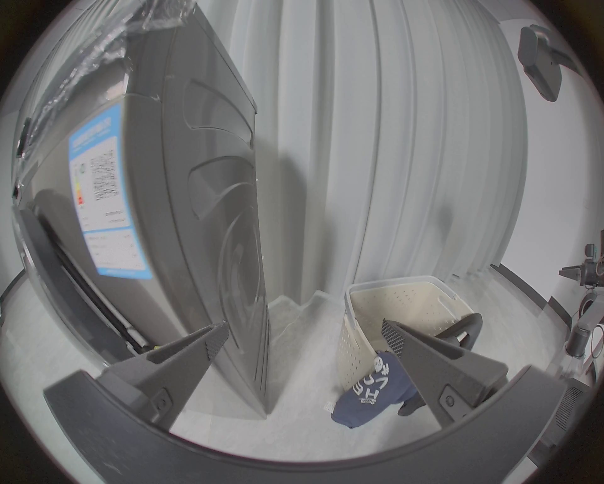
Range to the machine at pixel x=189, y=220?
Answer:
4.7 inches
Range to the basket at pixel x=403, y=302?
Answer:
20.7 inches
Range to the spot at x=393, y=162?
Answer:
23.1 inches
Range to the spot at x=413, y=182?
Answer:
26.2 inches
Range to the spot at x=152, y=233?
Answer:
3.1 inches
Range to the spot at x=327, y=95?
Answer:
18.8 inches
